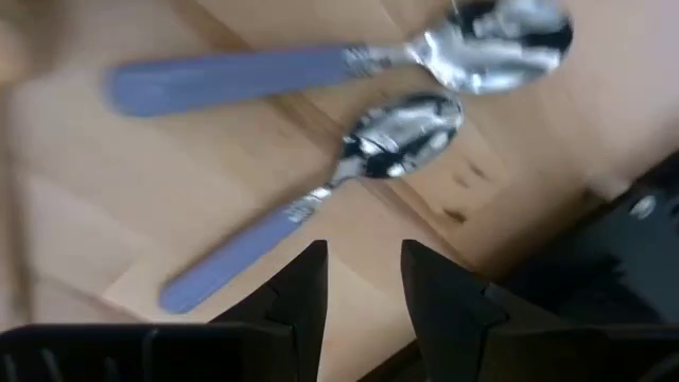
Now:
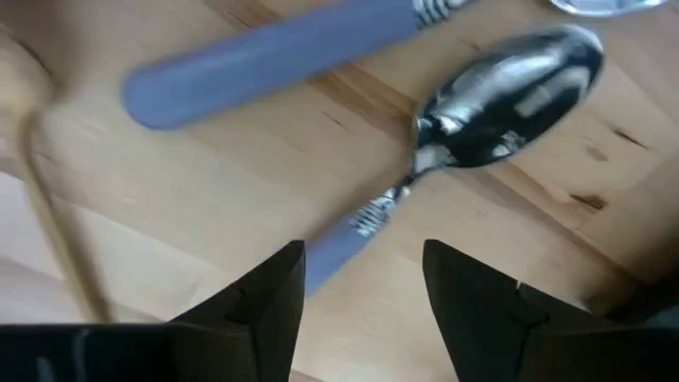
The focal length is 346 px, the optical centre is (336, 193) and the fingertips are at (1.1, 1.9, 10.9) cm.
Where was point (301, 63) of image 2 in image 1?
[264, 84]
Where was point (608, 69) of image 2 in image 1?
[467, 126]
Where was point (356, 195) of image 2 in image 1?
[287, 192]
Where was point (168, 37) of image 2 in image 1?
[156, 44]
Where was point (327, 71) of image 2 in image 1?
[280, 94]
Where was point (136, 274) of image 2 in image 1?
[72, 246]
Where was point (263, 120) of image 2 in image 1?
[222, 124]
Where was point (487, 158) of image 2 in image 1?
[390, 174]
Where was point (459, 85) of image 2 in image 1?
[378, 118]
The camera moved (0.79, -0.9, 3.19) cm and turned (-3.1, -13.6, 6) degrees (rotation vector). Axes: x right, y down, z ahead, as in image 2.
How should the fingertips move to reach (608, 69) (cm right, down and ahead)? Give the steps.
Same point in image 1: (467, 126)
Lens distortion: small
With the camera's turn undone = (467, 126) rotated by (3.1, 13.6, -6) degrees = (565, 76)
Shift in x = 565 - 608 = -43 px
Pixels from centre = 565 - 336 = 229 px
Depth = (focal length * move right - pixels from centre * move ahead) / shift = (346 * 0.79 - 229 * 3.19) / (-43) = (273.34 - 730.51) / (-43) = -457.17 / (-43) = 10.6 cm
Right of the camera = (x - centre x) * depth / focal length = (608 - 336) * 10.6 / 346 = 8.3 cm
Down from the camera = (y - centre y) * depth / focal length = (69 - 193) * 10.6 / 346 = -3.8 cm
From the fingertips = (right, down, depth) - fingertips = (8.3, -3.8, 10.6) - (1.1, 1.9, 10.9) = (7.2, -5.7, -0.3) cm
Between the fingers? no
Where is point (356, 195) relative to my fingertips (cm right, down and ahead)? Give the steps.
Same point in image 1: (287, 192)
Lens distortion: small
With the camera's turn undone = (287, 192) rotated by (3.1, 13.6, -6) degrees = (369, 174)
Shift in y = 174 - 195 = -21 px
Pixels from centre = 174 - 193 = -19 px
Depth = (focal length * move down - pixels from centre * move ahead) / shift = (346 * (-0.9) - (-19) * 3.19) / (-21) = (-311.4 - (-60.61)) / (-21) = -250.79 / (-21) = 11.9 cm
Right of the camera = (x - centre x) * depth / focal length = (356 - 336) * 11.9 / 346 = 0.7 cm
Down from the camera = (y - centre y) * depth / focal length = (195 - 193) * 11.9 / 346 = 0.1 cm
From the fingertips = (right, down, depth) - fingertips = (0.7, 0.1, 11.9) - (1.1, 1.9, 10.9) = (-0.4, -1.8, 1.0) cm
Between the fingers? no
